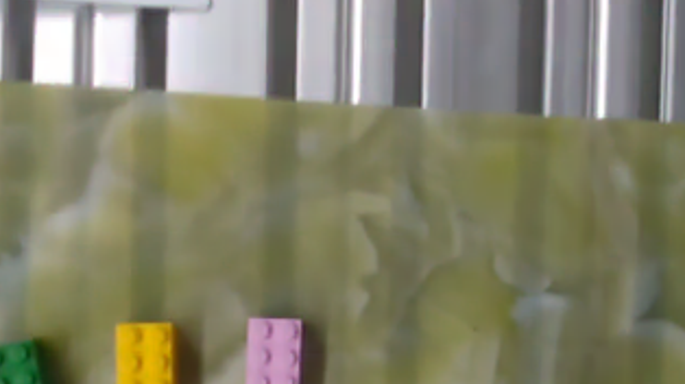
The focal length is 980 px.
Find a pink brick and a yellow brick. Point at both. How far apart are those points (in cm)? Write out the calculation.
Pink brick: at (275, 334), depth ≈ 29.8 cm
Yellow brick: at (145, 341), depth ≈ 29.4 cm
Gap in the image plane ≈ 3.8 cm
Depth gap = 29.8 − 29.4 = 0.4 cm
Distance = √(gap in the image plane² + depth gap²) = √(3.8² + 0.4²) = 3.8 cm
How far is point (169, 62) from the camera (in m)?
0.306
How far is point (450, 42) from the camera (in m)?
0.313
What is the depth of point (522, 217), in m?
0.313
